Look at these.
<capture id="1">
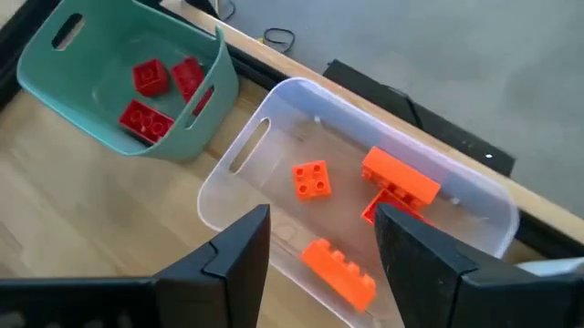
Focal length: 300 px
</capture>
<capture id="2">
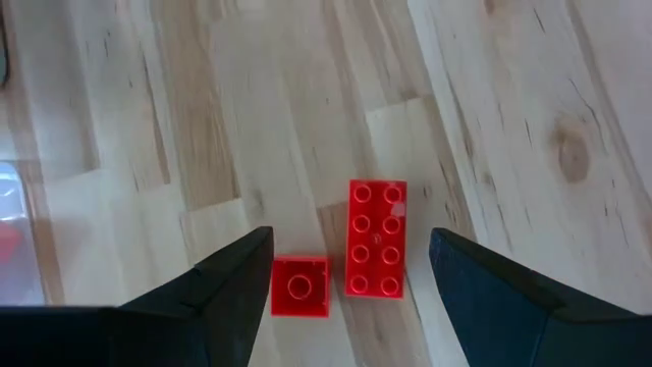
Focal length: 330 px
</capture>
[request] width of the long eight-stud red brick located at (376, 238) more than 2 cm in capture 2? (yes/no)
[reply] yes
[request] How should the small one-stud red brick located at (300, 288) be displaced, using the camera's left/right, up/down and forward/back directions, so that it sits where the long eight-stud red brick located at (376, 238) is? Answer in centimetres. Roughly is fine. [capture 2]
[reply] right 4, up 3 and back 0
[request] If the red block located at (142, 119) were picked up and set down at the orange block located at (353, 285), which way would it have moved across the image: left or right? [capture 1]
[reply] right
